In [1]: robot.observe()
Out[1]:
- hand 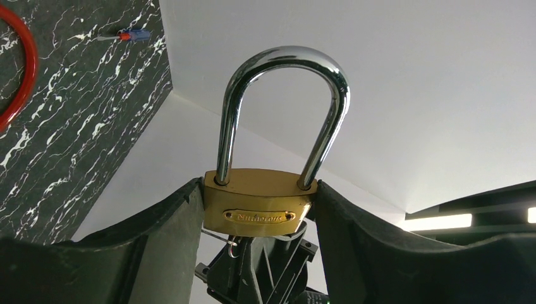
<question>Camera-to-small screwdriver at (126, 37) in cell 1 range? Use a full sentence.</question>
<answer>Relative to the camera, the small screwdriver at (126, 37) in cell 1 sits at a depth of 527 mm.</answer>
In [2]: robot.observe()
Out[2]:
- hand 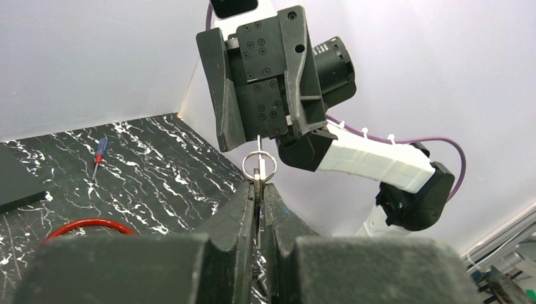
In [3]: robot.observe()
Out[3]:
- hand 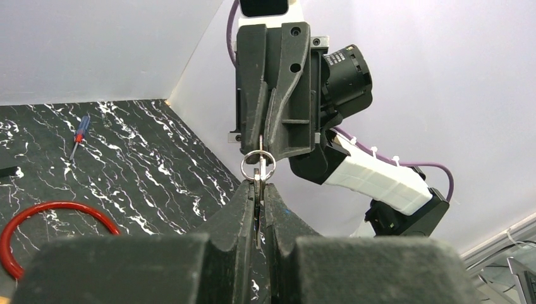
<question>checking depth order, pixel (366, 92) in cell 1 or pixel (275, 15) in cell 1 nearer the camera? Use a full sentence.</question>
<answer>Out of pixel (366, 92) in cell 1 and pixel (275, 15) in cell 1, closest to the camera is pixel (275, 15) in cell 1.</answer>
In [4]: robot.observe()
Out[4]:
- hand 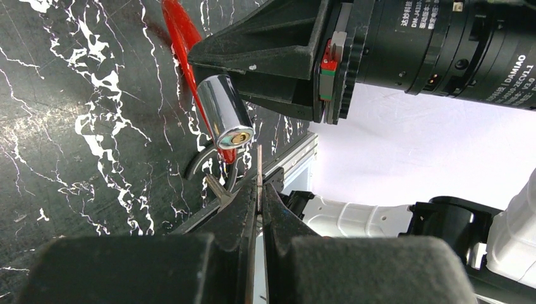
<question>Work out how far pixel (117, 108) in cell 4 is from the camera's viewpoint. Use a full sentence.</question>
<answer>The camera sees pixel (117, 108) in cell 4 at a depth of 303 mm.</answer>
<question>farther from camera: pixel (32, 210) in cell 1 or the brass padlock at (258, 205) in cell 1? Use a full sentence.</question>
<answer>Seen from the camera, of pixel (32, 210) in cell 1 and the brass padlock at (258, 205) in cell 1 the further one is pixel (32, 210) in cell 1.</answer>
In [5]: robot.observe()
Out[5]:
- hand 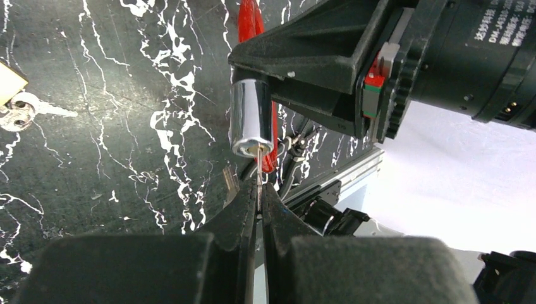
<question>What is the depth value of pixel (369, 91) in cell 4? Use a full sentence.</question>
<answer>Relative to the camera, pixel (369, 91) in cell 4 sits at a depth of 648 mm.</answer>
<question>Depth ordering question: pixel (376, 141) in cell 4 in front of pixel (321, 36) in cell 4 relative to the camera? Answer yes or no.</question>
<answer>no</answer>
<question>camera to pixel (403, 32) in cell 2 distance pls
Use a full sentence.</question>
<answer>The camera sees pixel (403, 32) in cell 2 at a depth of 657 mm.</answer>
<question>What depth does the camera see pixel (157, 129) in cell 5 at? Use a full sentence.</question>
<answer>In camera coordinates, pixel (157, 129) in cell 5 has a depth of 304 mm.</answer>
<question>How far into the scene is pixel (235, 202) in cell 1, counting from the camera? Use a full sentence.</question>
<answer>The distance between the lens and pixel (235, 202) in cell 1 is 134 mm.</answer>
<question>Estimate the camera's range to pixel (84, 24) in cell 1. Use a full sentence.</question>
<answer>By my estimate, pixel (84, 24) in cell 1 is 428 mm from the camera.</answer>
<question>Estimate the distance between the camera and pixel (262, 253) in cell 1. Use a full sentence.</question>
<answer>The camera is separated from pixel (262, 253) in cell 1 by 204 mm.</answer>
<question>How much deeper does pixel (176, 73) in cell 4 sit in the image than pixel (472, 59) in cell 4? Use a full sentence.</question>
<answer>How much farther pixel (176, 73) in cell 4 is than pixel (472, 59) in cell 4 from the camera: 216 mm.</answer>
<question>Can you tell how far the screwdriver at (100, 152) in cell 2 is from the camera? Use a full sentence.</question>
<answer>The distance from the camera to the screwdriver at (100, 152) in cell 2 is 714 mm.</answer>
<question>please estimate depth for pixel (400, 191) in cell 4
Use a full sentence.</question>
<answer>From where the picture was taken, pixel (400, 191) in cell 4 is about 717 mm away.</answer>
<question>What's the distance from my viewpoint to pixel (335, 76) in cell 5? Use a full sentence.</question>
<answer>Pixel (335, 76) in cell 5 lies at roughly 128 mm from the camera.</answer>
